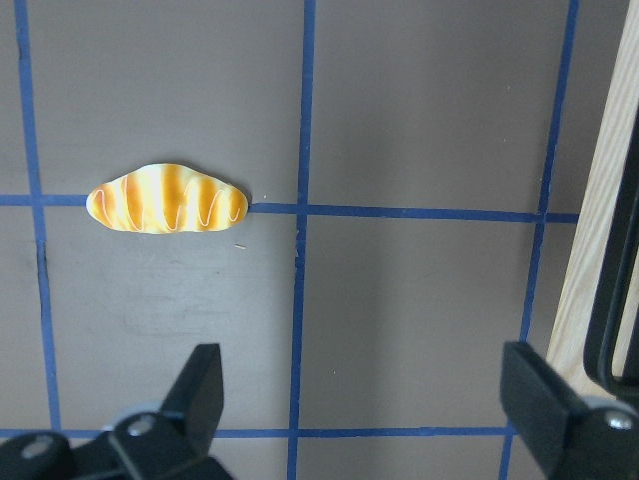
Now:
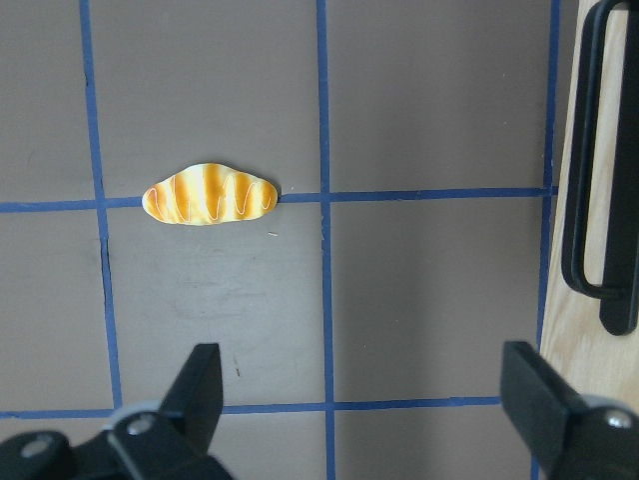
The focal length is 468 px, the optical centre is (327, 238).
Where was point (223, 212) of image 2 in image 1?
[182, 222]
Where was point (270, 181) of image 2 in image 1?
[239, 188]
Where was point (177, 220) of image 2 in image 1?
[128, 228]
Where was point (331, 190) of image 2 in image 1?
[309, 202]
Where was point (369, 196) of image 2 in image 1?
[351, 211]
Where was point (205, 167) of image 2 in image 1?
[163, 169]
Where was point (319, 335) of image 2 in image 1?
[285, 358]
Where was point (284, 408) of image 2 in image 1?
[242, 433]
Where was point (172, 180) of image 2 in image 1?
[123, 181]
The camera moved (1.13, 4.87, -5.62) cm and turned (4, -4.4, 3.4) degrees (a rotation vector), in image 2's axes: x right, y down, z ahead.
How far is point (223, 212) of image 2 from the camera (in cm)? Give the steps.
Same point in image 1: (182, 222)
Lens distortion: small
With the camera's turn undone = (182, 222) rotated by (-4, 4.4, -3.4) degrees = (221, 262)
Shift in y = 262 - 212 = 50 px
Pixels from centre = 262 - 238 = 24 px
Depth = (focal length · move down - pixels from centre · move ahead) / shift = (468 · 4.87 - 24 · (-5.62)) / 50 = (2279.16 - (-134.88)) / 50 = 2414.04 / 50 = 48.3 cm
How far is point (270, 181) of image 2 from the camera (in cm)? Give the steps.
Same point in image 1: (239, 188)
Lens distortion: small
With the camera's turn undone = (239, 188) rotated by (-4, 4.4, -3.4) degrees = (274, 225)
Shift in y = 225 - 181 = 44 px
Pixels from centre = 225 - 238 = -13 px
Depth = (focal length · move down - pixels from centre · move ahead) / shift = (468 · 4.87 - (-13) · (-5.62)) / 44 = (2279.16 - 73.06) / 44 = 2206.1 / 44 = 50.1 cm
